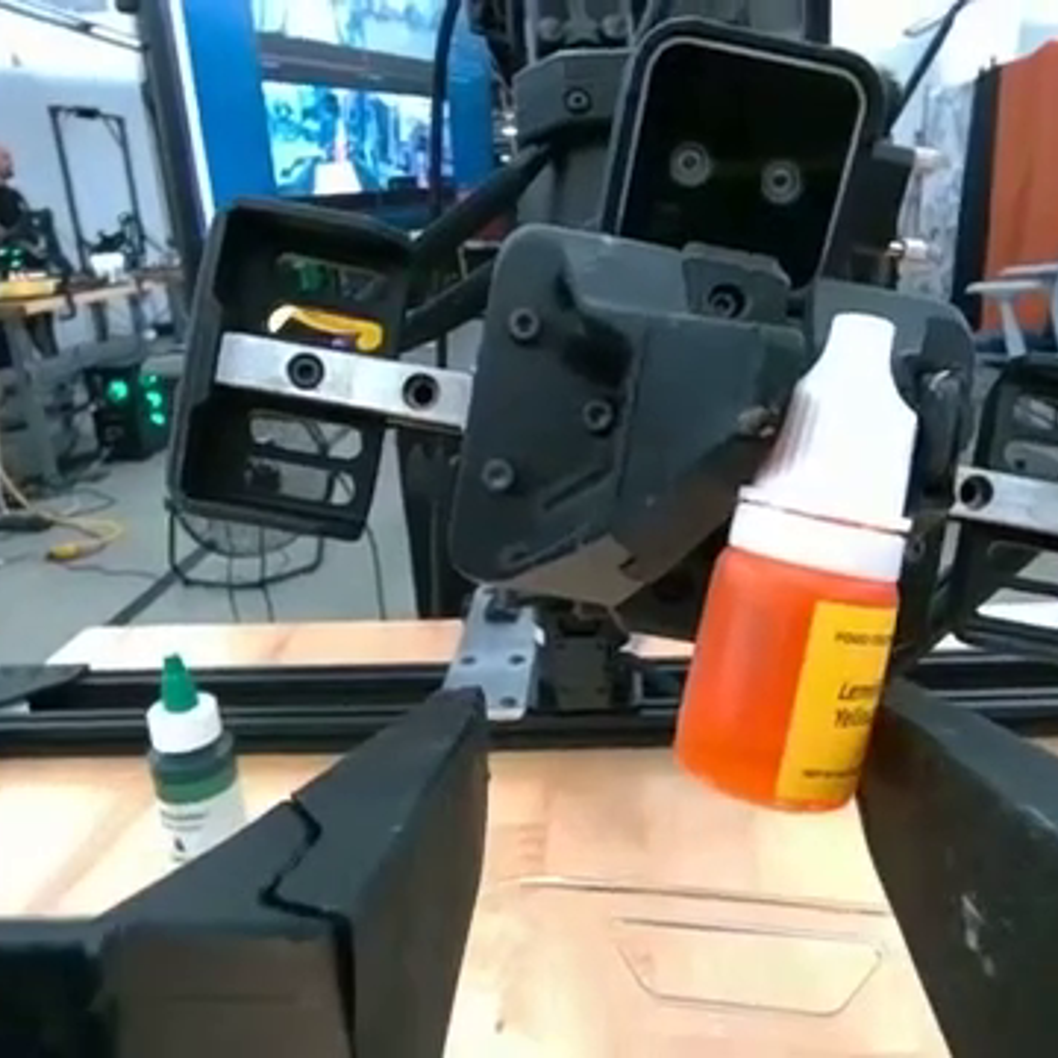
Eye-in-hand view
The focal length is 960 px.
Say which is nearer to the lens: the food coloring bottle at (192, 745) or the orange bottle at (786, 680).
The orange bottle.
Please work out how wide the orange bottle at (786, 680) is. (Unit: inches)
0.6 inches.
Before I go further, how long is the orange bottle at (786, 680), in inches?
1.8 inches.
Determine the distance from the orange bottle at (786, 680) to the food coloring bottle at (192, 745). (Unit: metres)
0.346 metres.
